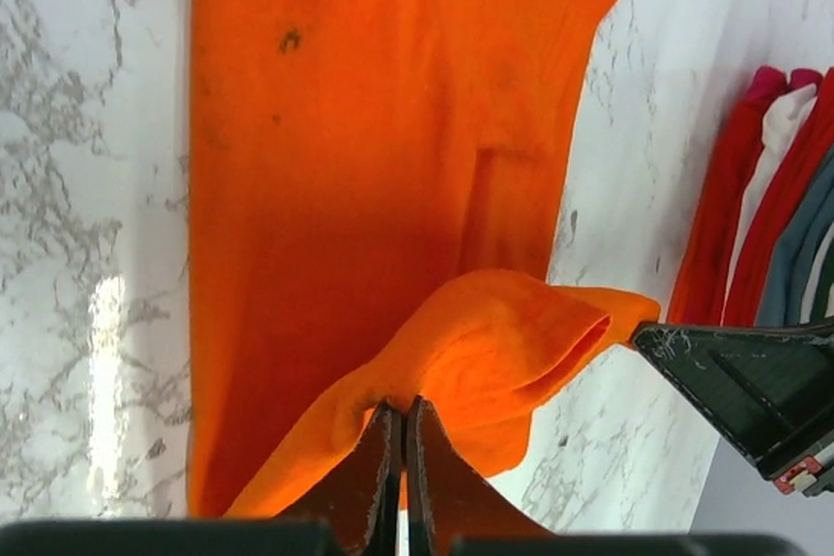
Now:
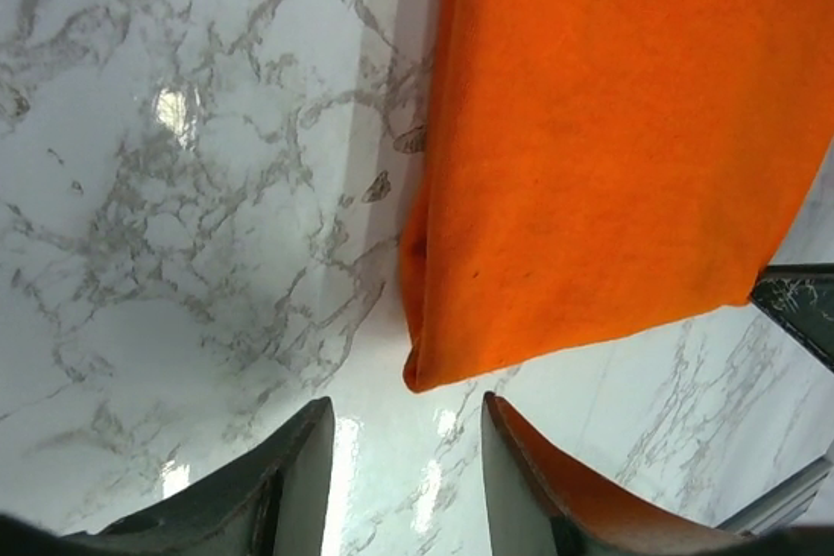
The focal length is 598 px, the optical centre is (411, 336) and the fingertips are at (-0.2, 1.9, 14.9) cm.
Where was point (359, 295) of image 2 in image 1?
[151, 515]
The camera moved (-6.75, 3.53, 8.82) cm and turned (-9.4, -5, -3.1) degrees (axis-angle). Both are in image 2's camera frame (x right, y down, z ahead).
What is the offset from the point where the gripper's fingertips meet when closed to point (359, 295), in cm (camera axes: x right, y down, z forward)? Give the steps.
In image 1: (151, 515)
Lens distortion: small
Without the rotation = (151, 515) rotated by (9.4, 5, 3.1) degrees = (212, 396)
Shift in x = 212 − 359 = -147 px
Pixels from centre = 212 − 411 = -199 px
Depth = (focal length × move right − pixels from centre × move ahead) / shift = (598 × (-6.75) − (-199) × 8.82) / (-147) = (-4036.5 − (-1755.18)) / (-147) = -2281.32 / (-147) = 15.5 cm
Right of the camera = (x − centre x) × depth / focal length = (359 − 411) × 15.5 / 598 = -1.3 cm
Down from the camera = (y − centre y) × depth / focal length = (295 − 336) × 15.5 / 598 = -1.1 cm
From the fingertips = (right, down, depth) − fingertips = (-1.3, -1.1, 15.5) − (-0.2, 1.9, 14.9) = (-1.1, -3.0, 0.6) cm
Between the fingers? no
